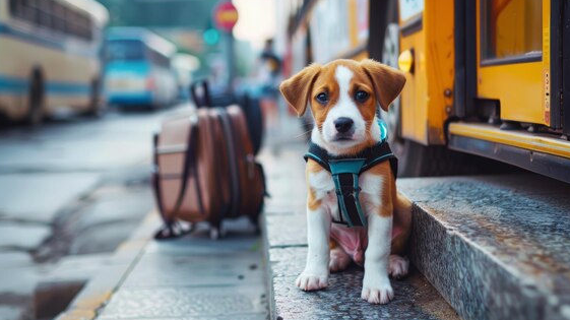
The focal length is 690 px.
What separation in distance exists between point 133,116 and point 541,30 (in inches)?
909

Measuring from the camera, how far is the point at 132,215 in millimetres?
6122

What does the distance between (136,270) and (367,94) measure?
205 cm

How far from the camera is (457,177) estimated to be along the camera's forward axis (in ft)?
11.1

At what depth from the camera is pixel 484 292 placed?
1836 mm

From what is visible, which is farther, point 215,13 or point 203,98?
point 215,13

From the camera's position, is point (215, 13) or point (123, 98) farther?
point (123, 98)

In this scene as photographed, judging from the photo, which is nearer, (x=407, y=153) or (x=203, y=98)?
(x=407, y=153)

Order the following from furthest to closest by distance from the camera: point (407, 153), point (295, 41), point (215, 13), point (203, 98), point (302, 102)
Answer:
1. point (295, 41)
2. point (215, 13)
3. point (203, 98)
4. point (407, 153)
5. point (302, 102)

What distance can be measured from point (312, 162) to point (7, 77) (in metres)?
13.9

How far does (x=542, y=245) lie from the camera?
1890mm

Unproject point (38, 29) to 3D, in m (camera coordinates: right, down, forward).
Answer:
(-6.05, -3.19, 17.08)

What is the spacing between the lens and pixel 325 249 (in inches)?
99.3

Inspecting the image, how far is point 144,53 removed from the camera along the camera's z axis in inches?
1038

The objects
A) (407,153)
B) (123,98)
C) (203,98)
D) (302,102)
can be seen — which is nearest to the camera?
(302,102)

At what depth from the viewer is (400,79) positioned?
2.43m

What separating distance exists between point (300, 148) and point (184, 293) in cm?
599

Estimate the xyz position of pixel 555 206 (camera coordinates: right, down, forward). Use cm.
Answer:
(99, 17, 251)

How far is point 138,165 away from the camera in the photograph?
9382 mm

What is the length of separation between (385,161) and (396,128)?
1805 millimetres

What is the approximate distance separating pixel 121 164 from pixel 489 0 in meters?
7.18

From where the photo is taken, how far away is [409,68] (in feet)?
12.1

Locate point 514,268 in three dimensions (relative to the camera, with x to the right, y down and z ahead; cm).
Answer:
(55, 26, 165)
